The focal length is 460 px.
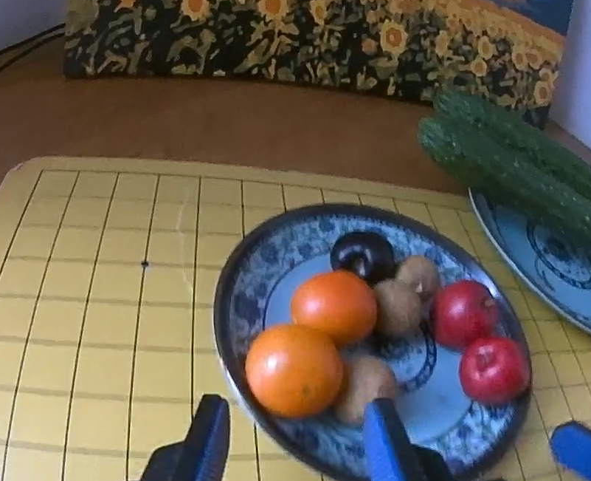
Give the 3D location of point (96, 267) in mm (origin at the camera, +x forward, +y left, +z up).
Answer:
(194, 92, -11)

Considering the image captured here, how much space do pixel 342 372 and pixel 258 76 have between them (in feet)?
0.924

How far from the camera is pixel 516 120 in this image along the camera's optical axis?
0.955ft

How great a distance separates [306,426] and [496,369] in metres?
0.080

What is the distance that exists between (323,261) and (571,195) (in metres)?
0.172

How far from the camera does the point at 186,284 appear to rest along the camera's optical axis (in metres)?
0.199

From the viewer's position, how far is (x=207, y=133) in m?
0.295

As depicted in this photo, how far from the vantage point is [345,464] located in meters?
0.145

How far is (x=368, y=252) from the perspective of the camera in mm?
199

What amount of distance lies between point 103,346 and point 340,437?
10.0 cm

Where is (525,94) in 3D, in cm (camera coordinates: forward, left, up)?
(43.3, -25.0, 16.5)

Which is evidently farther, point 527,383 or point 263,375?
point 527,383

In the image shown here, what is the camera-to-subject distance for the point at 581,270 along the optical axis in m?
0.276

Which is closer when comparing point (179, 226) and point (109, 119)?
point (179, 226)

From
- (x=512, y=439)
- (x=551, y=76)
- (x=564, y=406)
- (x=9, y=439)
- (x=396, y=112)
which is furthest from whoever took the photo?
(x=551, y=76)

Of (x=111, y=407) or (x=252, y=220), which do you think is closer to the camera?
(x=111, y=407)

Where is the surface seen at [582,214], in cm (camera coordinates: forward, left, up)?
(24.8, -18.3, 2.1)

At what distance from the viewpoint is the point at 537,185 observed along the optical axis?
0.250m

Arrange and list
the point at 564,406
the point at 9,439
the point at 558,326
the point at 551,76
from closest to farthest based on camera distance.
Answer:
the point at 9,439 → the point at 564,406 → the point at 558,326 → the point at 551,76

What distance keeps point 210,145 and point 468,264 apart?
17.3cm

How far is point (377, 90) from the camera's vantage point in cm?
39.3

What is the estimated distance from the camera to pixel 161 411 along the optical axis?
0.507 feet

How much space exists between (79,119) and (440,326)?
0.262 m
